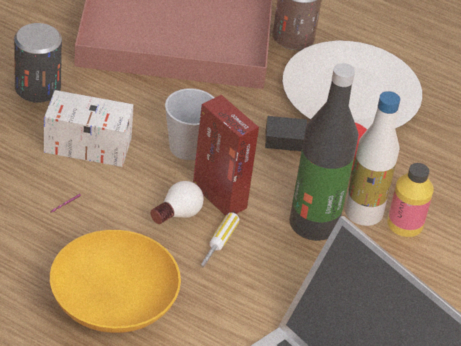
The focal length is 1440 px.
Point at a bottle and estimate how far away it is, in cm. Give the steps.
Position in the image: (374, 164)
Edges: (356, 153), (395, 162)
Size in the image = √((395 - 356)² + (162 - 153)²) = 40 px
Physical size ≈ 5.8 cm
Depth = focal length · physical size / size in the image = 1440 · 5.8 / 40 = 208.8 cm
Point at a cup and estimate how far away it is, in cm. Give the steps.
Position in the image: (184, 121)
Edges: (173, 154), (193, 89)
Size in the image = √((193 - 173)² + (154 - 89)²) = 68 px
Physical size ≈ 10.5 cm
Depth = focal length · physical size / size in the image = 1440 · 10.5 / 68 = 222.4 cm
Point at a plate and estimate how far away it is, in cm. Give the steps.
Position in the image: (367, 84)
Edges: (284, 71), (422, 96)
Size in the image = √((422 - 284)² + (96 - 71)²) = 140 px
Physical size ≈ 23.1 cm
Depth = focal length · physical size / size in the image = 1440 · 23.1 / 140 = 237.6 cm
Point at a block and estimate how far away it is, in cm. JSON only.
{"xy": [284, 133], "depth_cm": 226.2}
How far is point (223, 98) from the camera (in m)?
2.091
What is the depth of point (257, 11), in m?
2.516
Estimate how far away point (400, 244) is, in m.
2.151
